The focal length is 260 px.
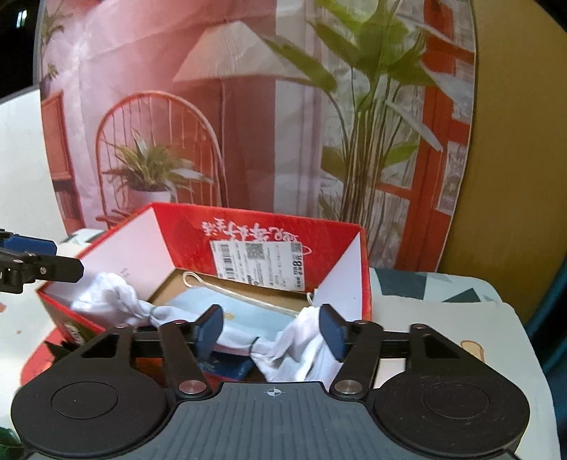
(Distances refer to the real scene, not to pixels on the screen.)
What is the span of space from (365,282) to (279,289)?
0.192 m

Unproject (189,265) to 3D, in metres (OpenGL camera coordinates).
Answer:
(-0.139, -0.032, -0.415)

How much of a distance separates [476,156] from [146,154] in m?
0.749

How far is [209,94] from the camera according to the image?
0.477m

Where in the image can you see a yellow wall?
(513,159)

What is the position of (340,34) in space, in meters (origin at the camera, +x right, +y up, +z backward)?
(0.121, 0.392, -0.360)

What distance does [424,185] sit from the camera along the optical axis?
46.0 cm

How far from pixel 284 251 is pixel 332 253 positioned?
0.209 feet

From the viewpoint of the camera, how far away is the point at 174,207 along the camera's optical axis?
0.368 metres

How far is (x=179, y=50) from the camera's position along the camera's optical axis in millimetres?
432

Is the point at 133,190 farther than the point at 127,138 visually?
Yes

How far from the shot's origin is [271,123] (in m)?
0.488

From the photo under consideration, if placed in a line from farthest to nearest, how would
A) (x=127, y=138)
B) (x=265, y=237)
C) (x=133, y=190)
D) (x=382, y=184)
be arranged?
(x=133, y=190)
(x=127, y=138)
(x=382, y=184)
(x=265, y=237)

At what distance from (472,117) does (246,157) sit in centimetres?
48.2

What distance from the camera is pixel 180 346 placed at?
2.94 inches

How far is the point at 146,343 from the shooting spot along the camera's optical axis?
81 mm

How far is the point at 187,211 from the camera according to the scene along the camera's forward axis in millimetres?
365

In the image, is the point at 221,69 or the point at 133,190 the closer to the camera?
the point at 221,69
